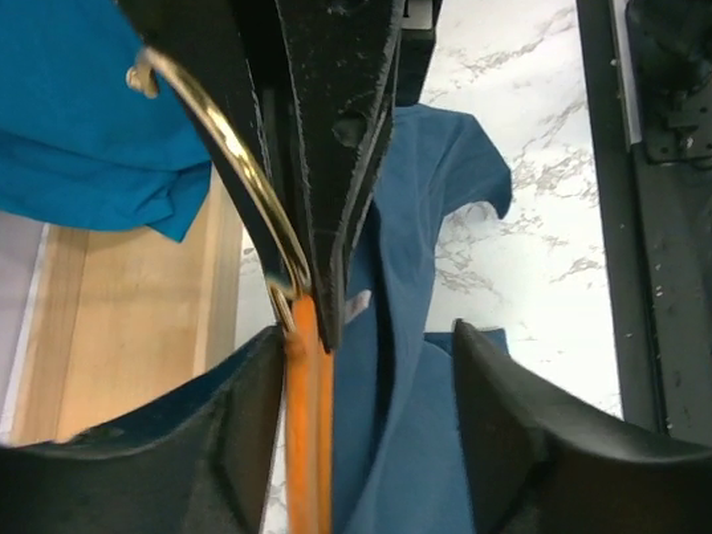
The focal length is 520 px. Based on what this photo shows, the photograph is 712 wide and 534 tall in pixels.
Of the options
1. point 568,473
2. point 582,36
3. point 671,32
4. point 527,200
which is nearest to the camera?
point 568,473

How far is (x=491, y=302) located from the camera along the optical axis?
51.4 cm

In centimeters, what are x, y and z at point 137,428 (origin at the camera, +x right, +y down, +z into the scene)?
(-3.2, 2.4, 7.7)

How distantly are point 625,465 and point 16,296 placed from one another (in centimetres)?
78.8

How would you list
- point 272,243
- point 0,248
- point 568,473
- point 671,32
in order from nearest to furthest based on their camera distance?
point 568,473
point 272,243
point 671,32
point 0,248

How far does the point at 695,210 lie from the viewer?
1.574 feet

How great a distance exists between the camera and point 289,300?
14.7 cm

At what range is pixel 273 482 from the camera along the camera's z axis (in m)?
0.525

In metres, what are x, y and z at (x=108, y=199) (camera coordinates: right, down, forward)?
(-0.301, -0.082, 0.639)

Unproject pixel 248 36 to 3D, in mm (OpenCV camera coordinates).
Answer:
(-20, -44, 99)

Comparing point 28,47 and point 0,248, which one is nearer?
point 28,47

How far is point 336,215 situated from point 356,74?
3.9 cm

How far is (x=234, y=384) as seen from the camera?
0.099 m

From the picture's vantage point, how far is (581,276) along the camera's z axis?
0.496m

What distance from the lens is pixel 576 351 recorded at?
0.478 metres

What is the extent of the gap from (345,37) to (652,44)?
0.508 meters

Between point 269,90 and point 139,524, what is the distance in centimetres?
8.5

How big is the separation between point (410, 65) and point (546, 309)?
1.327 feet

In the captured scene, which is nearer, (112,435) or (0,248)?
(112,435)

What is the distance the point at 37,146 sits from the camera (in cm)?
56.9

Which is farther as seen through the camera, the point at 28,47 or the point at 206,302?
the point at 206,302

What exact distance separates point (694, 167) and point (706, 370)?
0.641 ft

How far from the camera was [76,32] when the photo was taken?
0.437m
